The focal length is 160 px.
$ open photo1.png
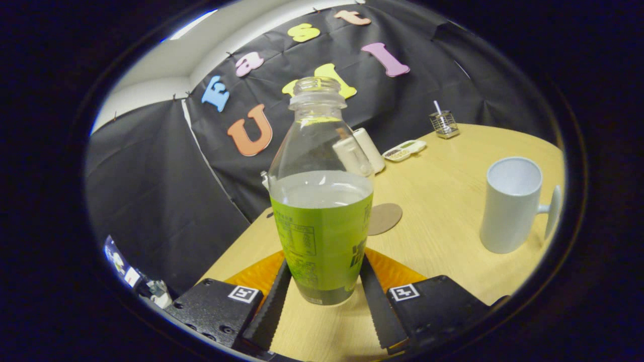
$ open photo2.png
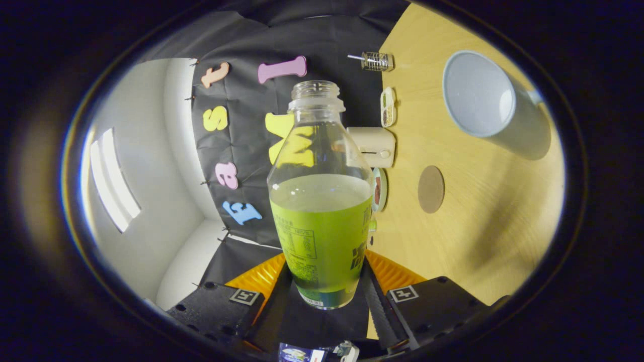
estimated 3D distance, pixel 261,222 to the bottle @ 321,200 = 126.8 centimetres.
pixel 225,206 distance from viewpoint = 119.7 centimetres.
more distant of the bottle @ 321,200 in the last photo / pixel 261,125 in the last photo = Pixel 261,125 in the last photo.
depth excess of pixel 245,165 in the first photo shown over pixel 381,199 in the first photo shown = 51.9 centimetres.
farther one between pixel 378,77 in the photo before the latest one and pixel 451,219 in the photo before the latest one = Pixel 378,77 in the photo before the latest one.
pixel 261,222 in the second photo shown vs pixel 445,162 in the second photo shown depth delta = 93.4 centimetres.
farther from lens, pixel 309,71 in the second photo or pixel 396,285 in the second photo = Pixel 309,71 in the second photo.
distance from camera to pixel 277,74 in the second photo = 63.4 centimetres.
